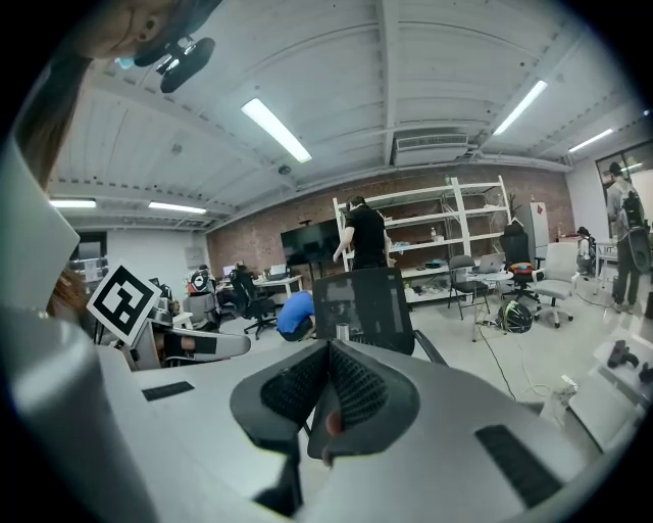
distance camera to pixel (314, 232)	3.0 m.
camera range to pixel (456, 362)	1.1 m.
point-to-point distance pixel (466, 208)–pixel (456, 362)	3.1 m.
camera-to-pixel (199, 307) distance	1.8 m.
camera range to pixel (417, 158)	2.5 m.
